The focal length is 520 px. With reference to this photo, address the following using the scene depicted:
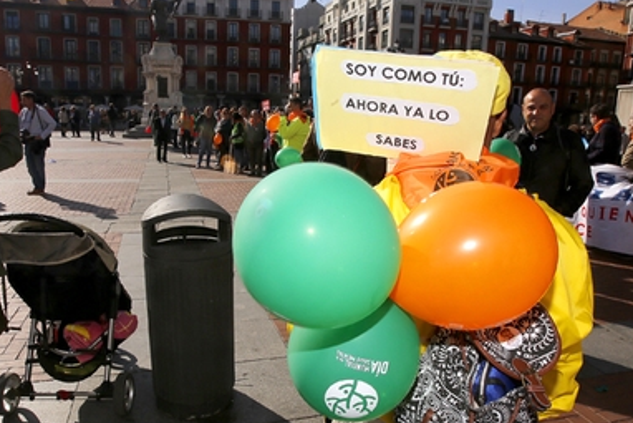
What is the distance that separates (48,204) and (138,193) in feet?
6.24

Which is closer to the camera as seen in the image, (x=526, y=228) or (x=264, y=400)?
(x=526, y=228)

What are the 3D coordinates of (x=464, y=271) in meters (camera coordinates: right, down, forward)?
(0.34, 0.14, 1.20)

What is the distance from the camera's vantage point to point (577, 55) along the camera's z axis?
6191 centimetres

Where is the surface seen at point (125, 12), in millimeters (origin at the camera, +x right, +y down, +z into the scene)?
(-19776, -20393, 53983)

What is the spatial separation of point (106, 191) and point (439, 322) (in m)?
11.1

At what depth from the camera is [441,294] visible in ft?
4.05

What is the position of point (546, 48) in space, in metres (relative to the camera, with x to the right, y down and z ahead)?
(26.34, -18.56, 61.37)

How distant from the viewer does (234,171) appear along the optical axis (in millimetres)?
14855

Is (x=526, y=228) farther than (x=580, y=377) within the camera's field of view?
No

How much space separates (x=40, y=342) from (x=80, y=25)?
58.6 meters

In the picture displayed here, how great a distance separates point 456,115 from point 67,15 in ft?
199

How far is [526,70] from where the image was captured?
61664 millimetres

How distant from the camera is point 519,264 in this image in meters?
1.21

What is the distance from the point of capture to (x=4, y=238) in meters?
3.04

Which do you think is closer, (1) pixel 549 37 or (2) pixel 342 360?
(2) pixel 342 360

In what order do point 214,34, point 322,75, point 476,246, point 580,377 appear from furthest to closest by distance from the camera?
point 214,34, point 580,377, point 322,75, point 476,246

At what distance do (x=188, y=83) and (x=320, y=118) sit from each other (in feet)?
194

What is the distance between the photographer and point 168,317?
3.08 m

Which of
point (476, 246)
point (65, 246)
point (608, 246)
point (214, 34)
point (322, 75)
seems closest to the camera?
point (476, 246)

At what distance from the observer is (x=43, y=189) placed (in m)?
10.7

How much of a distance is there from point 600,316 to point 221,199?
285 inches

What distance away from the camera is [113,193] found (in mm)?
11008
